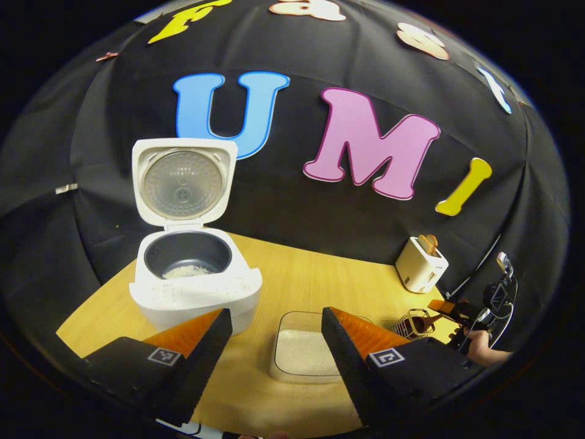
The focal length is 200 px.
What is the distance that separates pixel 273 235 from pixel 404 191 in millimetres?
478

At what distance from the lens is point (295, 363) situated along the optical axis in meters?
0.29

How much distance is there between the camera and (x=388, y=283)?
2.123 feet

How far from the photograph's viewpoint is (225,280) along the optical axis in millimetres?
289

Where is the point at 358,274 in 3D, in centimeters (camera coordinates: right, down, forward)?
(24.9, 23.0, 67.2)

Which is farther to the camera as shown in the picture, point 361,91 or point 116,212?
point 116,212

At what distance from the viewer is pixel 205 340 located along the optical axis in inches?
3.35

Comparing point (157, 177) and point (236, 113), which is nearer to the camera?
point (157, 177)

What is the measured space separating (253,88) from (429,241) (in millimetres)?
810

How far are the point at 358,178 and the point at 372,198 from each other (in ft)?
0.30

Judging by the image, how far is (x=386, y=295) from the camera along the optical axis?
0.58 meters

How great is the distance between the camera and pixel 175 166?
0.36 m

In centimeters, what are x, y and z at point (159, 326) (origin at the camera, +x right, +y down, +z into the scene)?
(-21.5, 19.8, 21.7)

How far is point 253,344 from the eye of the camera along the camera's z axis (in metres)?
0.34

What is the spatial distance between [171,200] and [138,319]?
345 mm

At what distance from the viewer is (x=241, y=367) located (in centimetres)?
26.9

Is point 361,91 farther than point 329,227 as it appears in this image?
No

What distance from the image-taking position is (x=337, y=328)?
0.355 feet

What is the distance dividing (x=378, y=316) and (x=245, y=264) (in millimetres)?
430

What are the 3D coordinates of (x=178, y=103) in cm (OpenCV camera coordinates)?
(-32.1, -39.3, 40.2)

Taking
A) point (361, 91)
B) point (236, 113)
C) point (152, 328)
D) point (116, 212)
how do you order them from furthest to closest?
point (116, 212) → point (236, 113) → point (361, 91) → point (152, 328)

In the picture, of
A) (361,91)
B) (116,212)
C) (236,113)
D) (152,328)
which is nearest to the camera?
(152,328)

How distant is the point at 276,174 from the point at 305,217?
0.19 metres
